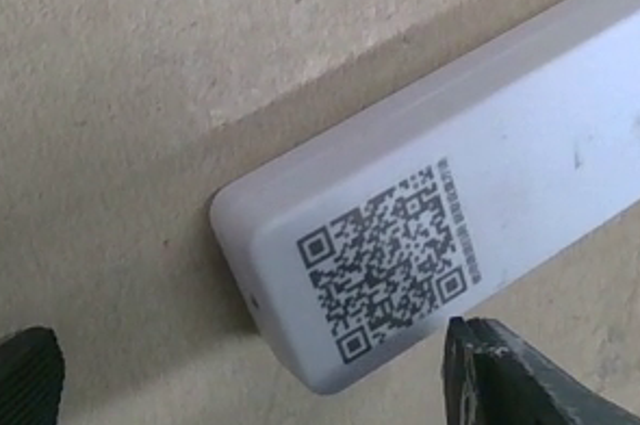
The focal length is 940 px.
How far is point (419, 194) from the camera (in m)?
0.148
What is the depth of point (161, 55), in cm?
14.5
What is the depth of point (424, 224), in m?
0.150
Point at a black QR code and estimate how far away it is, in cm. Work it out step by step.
Position in the image: (391, 265)
Edges: (320, 303), (463, 221)
Apparent span = √((463 - 320)² + (303 - 221)²) = 165 px
Real span ≈ 2.8 cm
Depth = focal length · real span / apparent span = 940 · 2.8 / 165 = 16.0 cm
